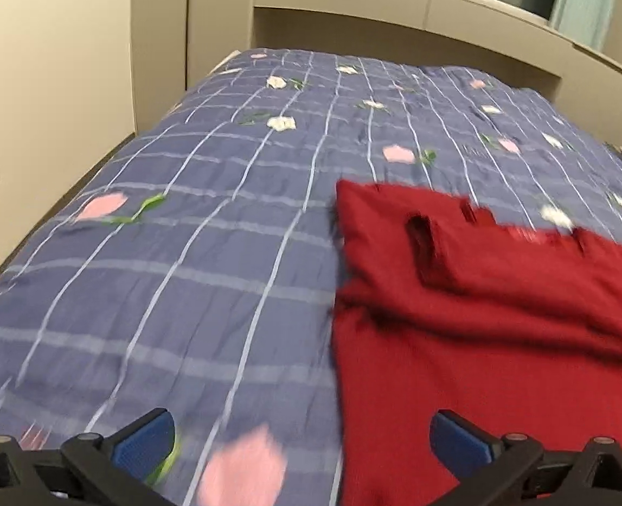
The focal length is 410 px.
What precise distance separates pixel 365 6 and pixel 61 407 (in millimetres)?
1650

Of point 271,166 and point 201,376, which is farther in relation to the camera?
point 271,166

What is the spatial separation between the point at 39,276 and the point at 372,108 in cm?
57.6

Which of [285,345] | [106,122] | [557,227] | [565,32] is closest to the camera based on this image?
[285,345]

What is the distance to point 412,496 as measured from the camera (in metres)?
0.159

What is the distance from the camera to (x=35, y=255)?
27.5 cm

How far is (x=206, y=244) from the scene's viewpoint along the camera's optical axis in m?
0.298

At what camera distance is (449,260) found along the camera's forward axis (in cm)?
28.1

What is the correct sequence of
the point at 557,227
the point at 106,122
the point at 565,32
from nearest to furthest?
the point at 557,227 < the point at 106,122 < the point at 565,32

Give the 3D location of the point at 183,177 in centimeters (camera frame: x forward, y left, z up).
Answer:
(38.6, 12.6, 7.8)

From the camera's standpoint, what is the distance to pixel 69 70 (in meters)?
1.116

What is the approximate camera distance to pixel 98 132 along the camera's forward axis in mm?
1393

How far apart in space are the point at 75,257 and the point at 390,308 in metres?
0.232

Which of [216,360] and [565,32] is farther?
[565,32]

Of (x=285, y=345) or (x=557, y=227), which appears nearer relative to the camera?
(x=285, y=345)

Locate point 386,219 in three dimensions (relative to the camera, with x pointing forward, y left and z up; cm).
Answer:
(32.6, -6.2, 2.8)

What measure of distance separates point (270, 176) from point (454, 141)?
0.344 metres

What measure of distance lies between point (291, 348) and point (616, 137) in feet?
6.826

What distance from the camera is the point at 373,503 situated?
156 millimetres

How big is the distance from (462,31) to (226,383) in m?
1.678

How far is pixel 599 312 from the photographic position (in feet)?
0.848

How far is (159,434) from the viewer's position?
0.111m

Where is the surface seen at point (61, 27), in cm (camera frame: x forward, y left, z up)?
(99.6, 80.5, 79.1)
